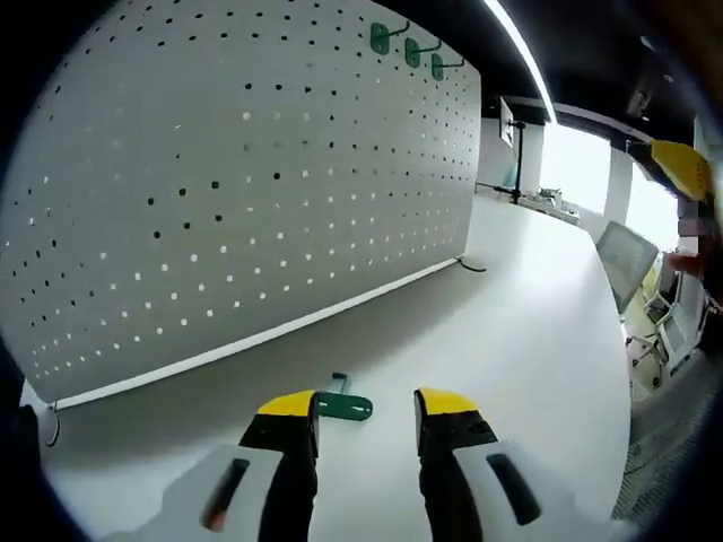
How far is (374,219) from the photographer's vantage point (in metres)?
0.254

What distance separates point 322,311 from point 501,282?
0.292m

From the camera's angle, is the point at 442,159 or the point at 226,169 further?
the point at 442,159

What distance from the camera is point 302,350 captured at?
0.704 ft

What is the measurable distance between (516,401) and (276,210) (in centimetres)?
26.2

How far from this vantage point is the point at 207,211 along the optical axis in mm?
143

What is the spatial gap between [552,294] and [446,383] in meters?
0.304

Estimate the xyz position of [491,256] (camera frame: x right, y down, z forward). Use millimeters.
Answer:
(273, -50, 458)

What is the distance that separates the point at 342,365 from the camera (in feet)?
0.660

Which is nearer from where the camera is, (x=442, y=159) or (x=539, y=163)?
(x=442, y=159)

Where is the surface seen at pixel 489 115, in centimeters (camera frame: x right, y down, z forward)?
(291.9, -382.0, 401.2)

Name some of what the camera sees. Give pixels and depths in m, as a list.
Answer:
- loose green hook assembly (342,404): 0.147 m
- tabletop (497,339): 0.233 m
- mounting plate (249,181): 0.156 m

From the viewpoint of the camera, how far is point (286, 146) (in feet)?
0.530

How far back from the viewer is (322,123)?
0.560 ft

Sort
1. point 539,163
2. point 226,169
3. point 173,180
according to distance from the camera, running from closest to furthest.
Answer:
point 173,180 → point 226,169 → point 539,163

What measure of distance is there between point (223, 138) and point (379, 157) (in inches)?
6.01

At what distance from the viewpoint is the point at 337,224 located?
0.226m

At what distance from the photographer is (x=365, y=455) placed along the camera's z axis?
0.127m
